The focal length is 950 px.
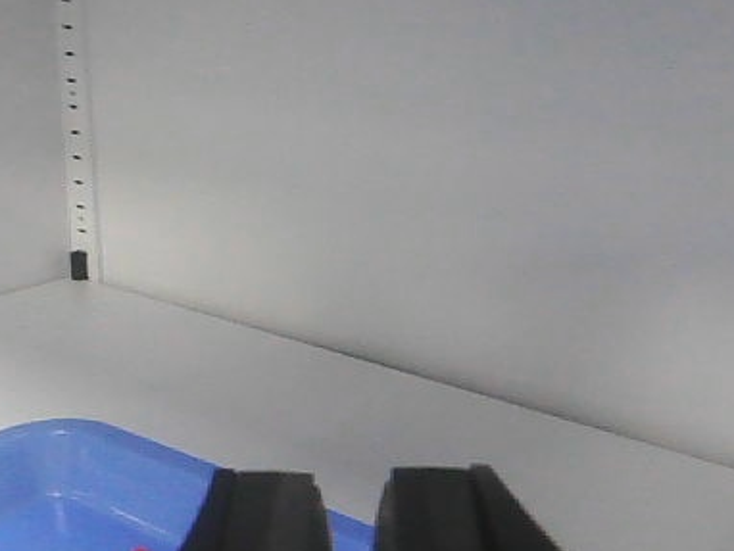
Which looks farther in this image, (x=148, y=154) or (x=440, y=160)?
(x=148, y=154)

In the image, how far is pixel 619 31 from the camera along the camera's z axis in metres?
0.48

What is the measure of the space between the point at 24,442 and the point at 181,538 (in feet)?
0.30

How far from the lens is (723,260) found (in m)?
0.47

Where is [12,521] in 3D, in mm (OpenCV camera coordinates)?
(-157, 109, 419)

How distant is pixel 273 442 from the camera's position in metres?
0.50

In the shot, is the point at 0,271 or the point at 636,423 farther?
the point at 0,271

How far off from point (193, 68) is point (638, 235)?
331 millimetres

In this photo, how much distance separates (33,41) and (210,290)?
0.23m

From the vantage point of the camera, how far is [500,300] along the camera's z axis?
55.2 cm

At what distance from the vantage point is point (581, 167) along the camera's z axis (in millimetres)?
506

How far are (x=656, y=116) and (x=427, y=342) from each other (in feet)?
0.65

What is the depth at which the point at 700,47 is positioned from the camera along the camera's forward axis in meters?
0.46

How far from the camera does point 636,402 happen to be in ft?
1.69

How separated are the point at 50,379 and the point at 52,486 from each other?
152 mm

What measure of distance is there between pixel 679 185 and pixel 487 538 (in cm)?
40.4

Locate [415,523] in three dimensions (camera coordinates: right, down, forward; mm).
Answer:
(6, 29, 109)

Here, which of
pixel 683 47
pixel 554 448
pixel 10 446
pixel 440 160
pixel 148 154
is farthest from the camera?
pixel 148 154

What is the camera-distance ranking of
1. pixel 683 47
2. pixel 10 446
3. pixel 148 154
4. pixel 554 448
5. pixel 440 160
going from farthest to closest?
1. pixel 148 154
2. pixel 440 160
3. pixel 554 448
4. pixel 683 47
5. pixel 10 446

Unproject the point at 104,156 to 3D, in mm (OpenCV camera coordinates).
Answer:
(-201, -92, 729)

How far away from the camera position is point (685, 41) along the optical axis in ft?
1.51

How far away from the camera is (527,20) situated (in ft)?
1.66

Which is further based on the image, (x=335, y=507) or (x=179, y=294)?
(x=179, y=294)
